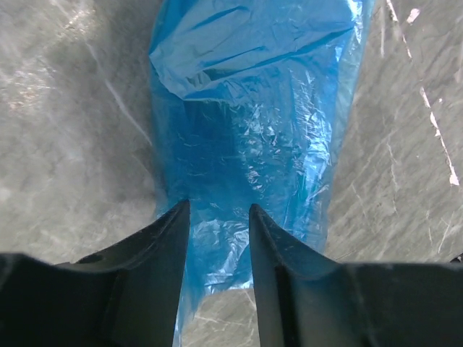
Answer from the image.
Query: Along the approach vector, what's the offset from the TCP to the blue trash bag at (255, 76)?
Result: That'd be 1.5 in.
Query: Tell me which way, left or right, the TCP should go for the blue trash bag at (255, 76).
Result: Right for the blue trash bag at (255, 76).
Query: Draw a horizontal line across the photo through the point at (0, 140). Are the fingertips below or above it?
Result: In the photo, the fingertips are below the point at (0, 140).
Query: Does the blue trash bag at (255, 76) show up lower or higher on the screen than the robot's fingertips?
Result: The blue trash bag at (255, 76) is higher in the picture.
